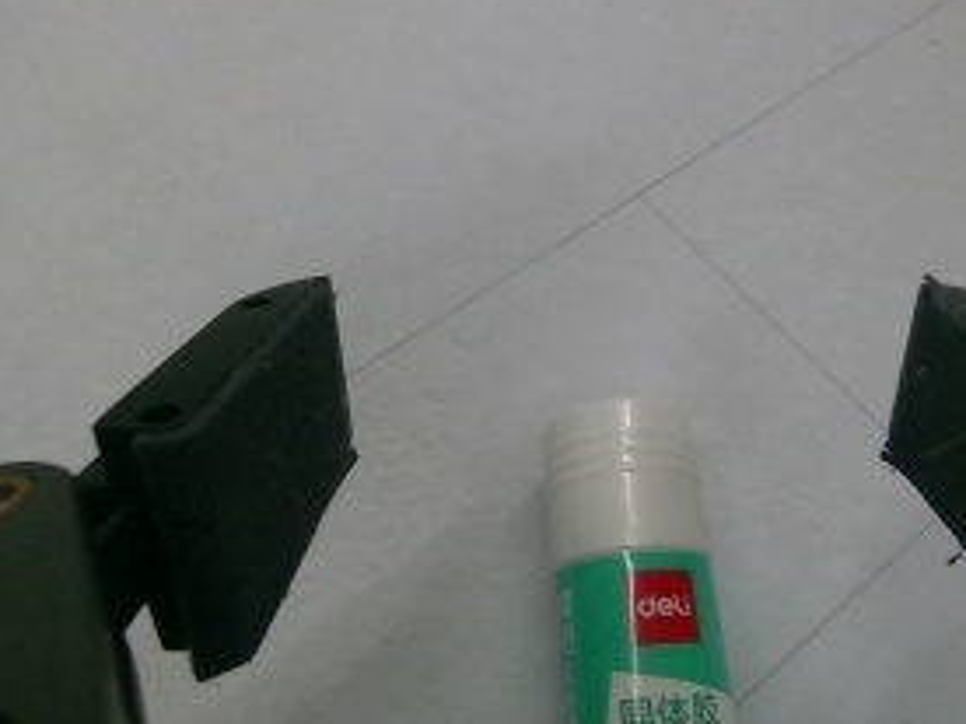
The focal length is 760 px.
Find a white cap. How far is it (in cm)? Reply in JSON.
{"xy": [624, 505], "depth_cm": 11.3}
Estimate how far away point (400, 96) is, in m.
0.184
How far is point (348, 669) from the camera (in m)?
0.126
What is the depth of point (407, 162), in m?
0.175
